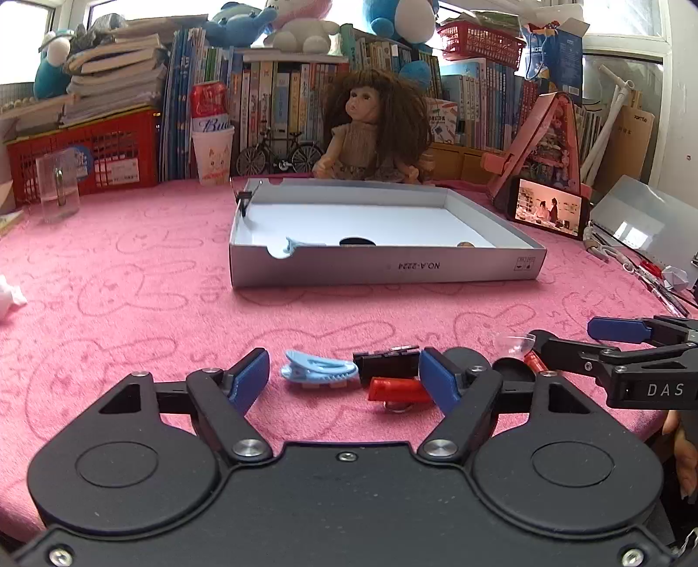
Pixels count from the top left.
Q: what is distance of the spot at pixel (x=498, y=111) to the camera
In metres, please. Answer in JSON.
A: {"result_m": 0.669}
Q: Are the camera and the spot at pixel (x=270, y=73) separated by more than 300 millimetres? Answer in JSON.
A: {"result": true}
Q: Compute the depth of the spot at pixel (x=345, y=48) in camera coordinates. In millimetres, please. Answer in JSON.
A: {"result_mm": 562}
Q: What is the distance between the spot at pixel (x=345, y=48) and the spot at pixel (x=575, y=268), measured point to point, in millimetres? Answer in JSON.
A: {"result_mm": 593}
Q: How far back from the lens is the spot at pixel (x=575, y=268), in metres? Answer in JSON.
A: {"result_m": 0.352}
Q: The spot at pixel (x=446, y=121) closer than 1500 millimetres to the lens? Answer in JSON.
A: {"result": true}
